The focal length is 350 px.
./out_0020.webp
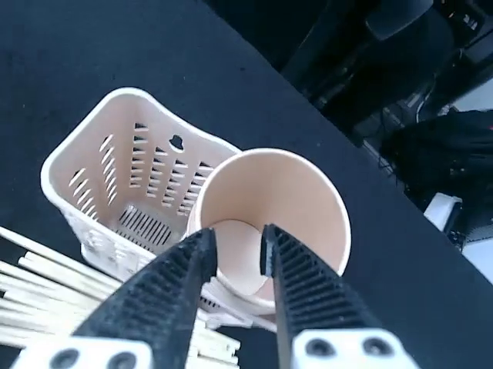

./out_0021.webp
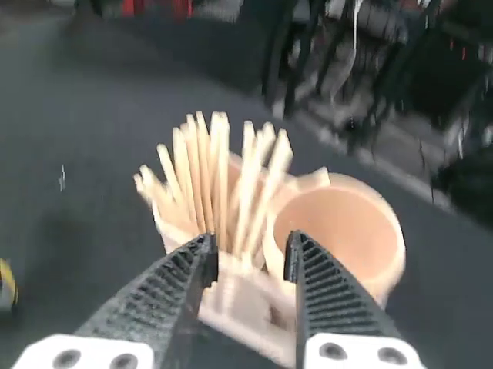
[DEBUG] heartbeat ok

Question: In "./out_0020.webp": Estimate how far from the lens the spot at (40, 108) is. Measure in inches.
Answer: 12.9

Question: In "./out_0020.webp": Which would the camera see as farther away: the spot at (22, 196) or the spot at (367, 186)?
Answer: spot at (367, 186)

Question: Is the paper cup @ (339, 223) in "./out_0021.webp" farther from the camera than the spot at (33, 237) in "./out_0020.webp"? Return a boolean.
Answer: False

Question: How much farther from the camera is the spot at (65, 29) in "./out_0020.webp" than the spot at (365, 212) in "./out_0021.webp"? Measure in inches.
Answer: 5.6

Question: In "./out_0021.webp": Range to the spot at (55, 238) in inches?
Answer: 14.1

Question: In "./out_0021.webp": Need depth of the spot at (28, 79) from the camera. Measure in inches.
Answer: 19.1

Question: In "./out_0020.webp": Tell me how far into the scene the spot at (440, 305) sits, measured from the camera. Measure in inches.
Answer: 15.4

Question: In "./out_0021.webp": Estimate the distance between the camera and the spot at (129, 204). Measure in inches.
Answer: 15.3

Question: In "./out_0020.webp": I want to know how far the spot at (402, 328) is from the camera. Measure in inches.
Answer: 14.5

